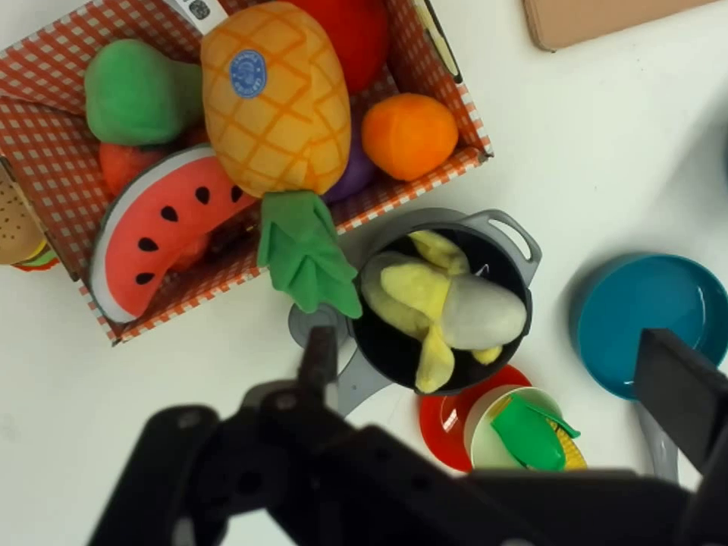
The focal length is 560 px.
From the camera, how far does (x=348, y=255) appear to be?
0.432 m

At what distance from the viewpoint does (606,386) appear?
1.401ft

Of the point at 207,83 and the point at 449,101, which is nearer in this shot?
the point at 207,83

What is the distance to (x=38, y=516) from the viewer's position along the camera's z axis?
0.484m

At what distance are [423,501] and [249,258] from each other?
29.6 centimetres

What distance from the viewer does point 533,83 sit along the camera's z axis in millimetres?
411

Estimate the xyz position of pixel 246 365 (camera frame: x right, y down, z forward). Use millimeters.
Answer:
(-95, 76, 455)

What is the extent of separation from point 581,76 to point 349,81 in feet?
0.596

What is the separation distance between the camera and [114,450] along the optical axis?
1.546 feet

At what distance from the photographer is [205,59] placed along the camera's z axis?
0.286 metres

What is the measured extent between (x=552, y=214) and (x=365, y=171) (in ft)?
0.522

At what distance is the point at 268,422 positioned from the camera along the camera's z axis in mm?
111

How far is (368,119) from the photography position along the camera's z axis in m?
0.334

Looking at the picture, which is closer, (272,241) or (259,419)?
(259,419)

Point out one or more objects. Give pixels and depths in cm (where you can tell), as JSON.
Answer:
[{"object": "red plate", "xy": [447, 424], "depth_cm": 45.2}, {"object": "shallow teal pan", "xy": [651, 318]}, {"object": "black pot", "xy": [386, 360], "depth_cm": 37.5}, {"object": "banana plush toy", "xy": [484, 315], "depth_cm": 33.4}]

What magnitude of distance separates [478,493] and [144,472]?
2.19 inches

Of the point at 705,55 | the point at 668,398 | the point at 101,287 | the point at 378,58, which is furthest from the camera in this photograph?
the point at 705,55

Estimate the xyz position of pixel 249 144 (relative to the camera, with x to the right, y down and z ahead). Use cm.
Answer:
(-5.7, -6.4, 28.0)
